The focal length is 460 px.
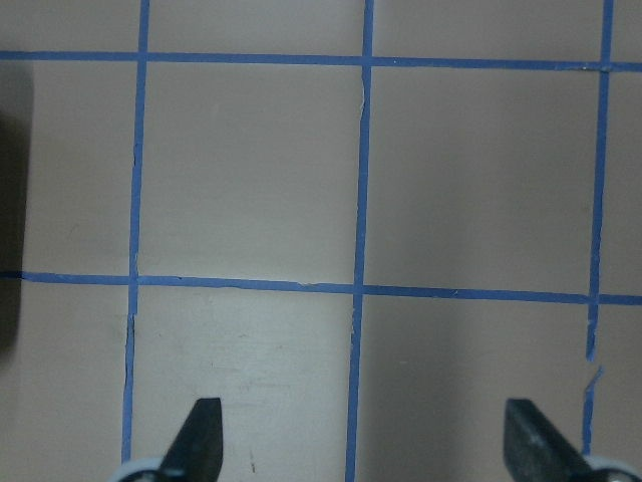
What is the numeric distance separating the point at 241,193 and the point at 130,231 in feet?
0.408

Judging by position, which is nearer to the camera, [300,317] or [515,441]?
[515,441]

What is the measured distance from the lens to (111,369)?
19.39 inches

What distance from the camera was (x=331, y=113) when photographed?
482mm

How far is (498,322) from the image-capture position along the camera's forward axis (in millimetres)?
475

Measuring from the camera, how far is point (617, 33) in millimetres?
468

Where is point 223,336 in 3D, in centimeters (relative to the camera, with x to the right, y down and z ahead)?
(-10.7, 10.2, 48.7)

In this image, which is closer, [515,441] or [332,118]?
[515,441]

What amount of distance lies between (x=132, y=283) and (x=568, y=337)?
17.91 inches

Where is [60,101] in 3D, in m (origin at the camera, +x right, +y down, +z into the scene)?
(-0.283, -0.148, 0.494)

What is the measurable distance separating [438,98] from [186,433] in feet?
1.420

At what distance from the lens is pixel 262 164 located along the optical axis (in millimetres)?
485

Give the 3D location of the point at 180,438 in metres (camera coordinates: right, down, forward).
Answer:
(-0.038, 0.051, 0.120)

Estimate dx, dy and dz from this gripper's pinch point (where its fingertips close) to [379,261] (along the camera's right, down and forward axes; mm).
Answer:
(44, -36, 320)

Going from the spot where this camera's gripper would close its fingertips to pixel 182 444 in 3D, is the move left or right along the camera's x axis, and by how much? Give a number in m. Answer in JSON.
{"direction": "left", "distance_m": 0.048}

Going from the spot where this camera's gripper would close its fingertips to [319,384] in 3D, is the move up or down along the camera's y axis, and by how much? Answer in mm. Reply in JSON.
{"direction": "down", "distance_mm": 91}

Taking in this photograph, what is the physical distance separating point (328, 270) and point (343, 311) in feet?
0.149

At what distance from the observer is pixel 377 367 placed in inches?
18.92

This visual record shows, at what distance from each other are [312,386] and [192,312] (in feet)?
0.485

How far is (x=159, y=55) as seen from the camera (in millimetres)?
489

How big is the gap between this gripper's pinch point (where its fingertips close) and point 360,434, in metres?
0.352

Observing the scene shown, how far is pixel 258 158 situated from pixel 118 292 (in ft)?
0.674

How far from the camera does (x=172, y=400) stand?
19.29 inches

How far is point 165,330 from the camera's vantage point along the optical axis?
19.29 inches
